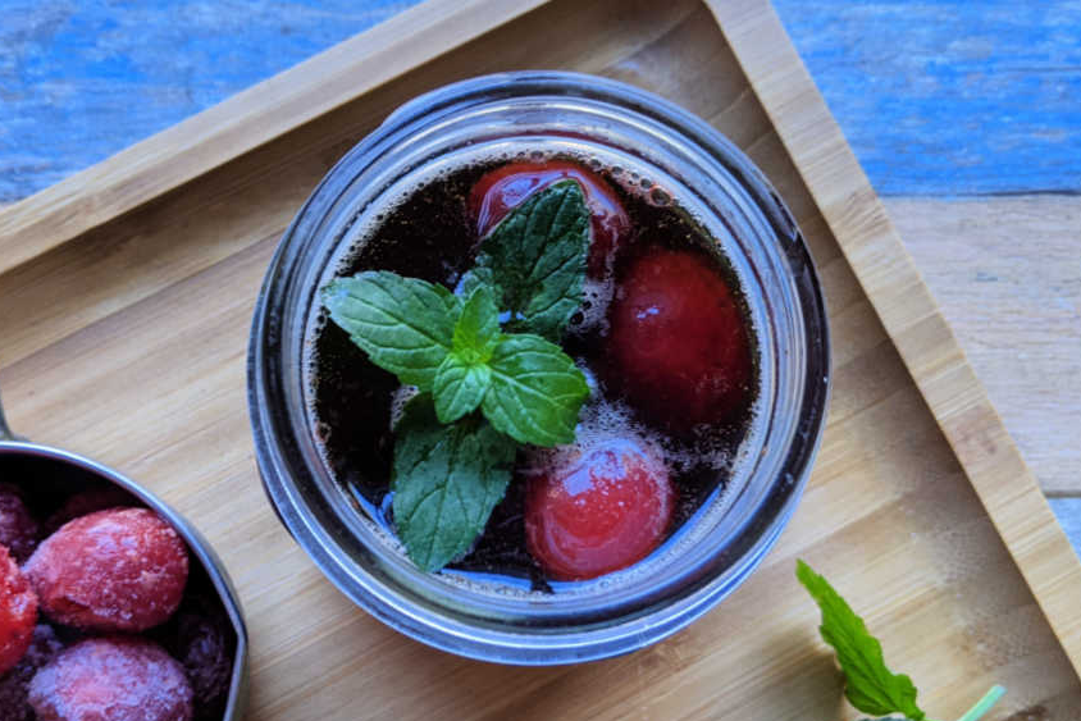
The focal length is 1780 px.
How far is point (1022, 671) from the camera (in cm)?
31.2
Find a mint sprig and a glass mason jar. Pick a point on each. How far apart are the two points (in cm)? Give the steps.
Mint sprig: at (475, 368), depth ≈ 25.9 cm
Glass mason jar: at (719, 220), depth ≈ 28.1 cm
Difference across the image ≈ 4.5 cm
Depth difference = 28.1 − 25.9 = 2.2 cm
Distance = √(difference across the image² + depth difference²) = √(4.5² + 2.2²) = 5.0 cm
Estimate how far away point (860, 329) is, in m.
0.315
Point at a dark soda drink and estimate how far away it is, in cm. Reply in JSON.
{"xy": [611, 401], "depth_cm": 27.2}
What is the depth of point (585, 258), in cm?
26.5
